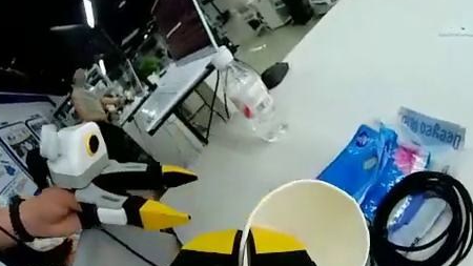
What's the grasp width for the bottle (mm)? 55 mm
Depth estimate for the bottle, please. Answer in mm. 330 mm
